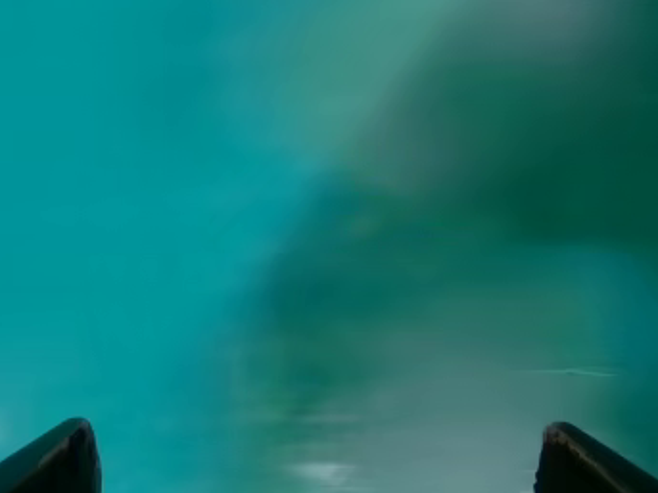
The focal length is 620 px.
Query: is the camera less than 0.039 m away from pixel 611,478
A) No B) Yes
Result: A)
Query: I need to know: is pixel 20,436 over 0.35 m from the camera?
A) Yes B) No
Result: B)
Query: Estimate the distance between the camera and pixel 213,371.
A) 0.065 m B) 0.041 m C) 0.103 m D) 0.162 m
Result: D)
Query: For this photo, is pixel 43,196 or pixel 524,60 closer to the camera?
A) pixel 43,196 B) pixel 524,60
Result: B)
Query: Nearer to camera: pixel 158,93, or pixel 31,328?
A) pixel 31,328 B) pixel 158,93
Result: B)
Query: Now find how far pixel 158,93 is from pixel 43,196.
A) 0.096 m B) 0.200 m C) 0.418 m D) 0.046 m
Result: D)
